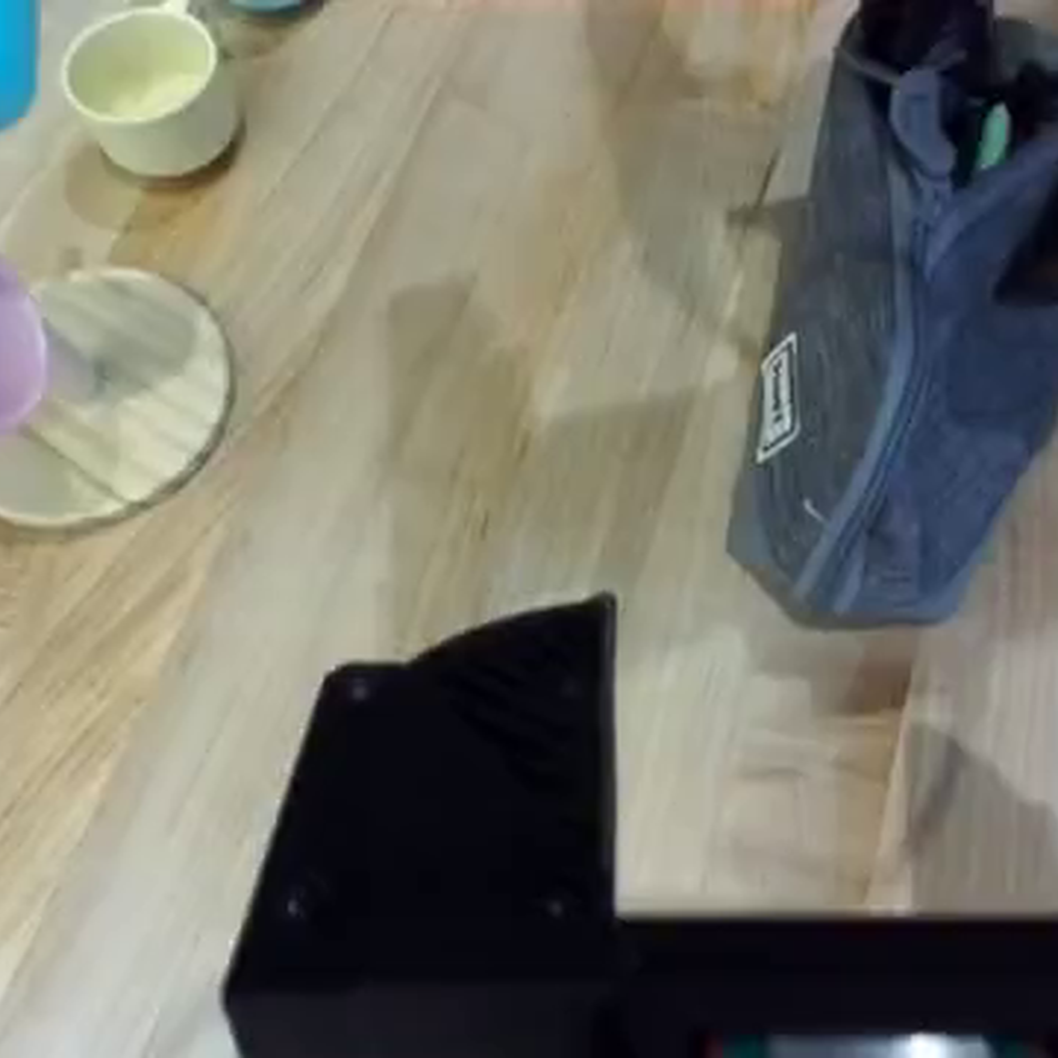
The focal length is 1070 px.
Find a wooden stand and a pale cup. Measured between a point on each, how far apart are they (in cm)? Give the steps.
Wooden stand: pixel (139, 427), depth ≈ 36.3 cm
Pale cup: pixel (154, 86), depth ≈ 40.7 cm
Gap across the image ≈ 13.5 cm
Depth gap = 40.7 − 36.3 = 4.4 cm
Straight-line distance = √(gap across the image² + depth gap²) = √(13.5² + 4.4²) = 14.2 cm
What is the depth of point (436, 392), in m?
0.377
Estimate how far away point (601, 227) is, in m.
0.404
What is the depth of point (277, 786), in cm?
32.5
